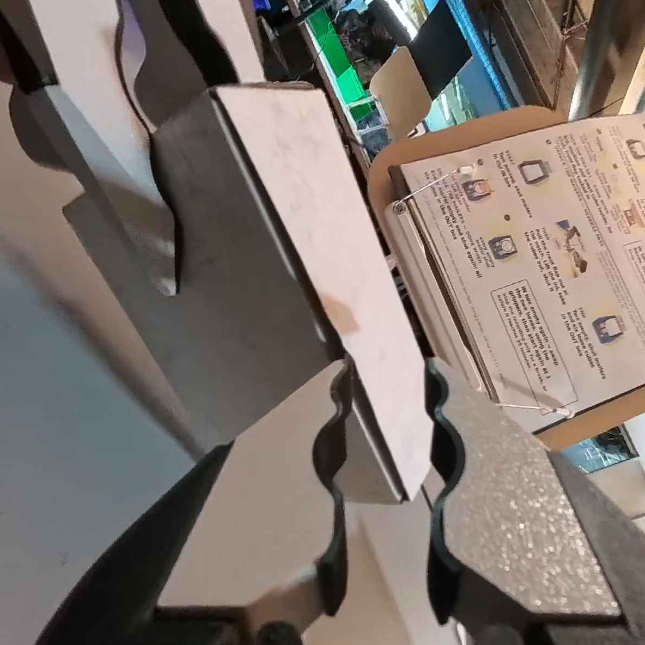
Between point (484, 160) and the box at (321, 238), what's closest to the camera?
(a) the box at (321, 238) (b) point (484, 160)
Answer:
(a) the box at (321, 238)
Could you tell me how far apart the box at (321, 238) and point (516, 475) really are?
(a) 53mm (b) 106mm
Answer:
(b) 106mm
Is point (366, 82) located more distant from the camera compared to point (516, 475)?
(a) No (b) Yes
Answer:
(b) Yes
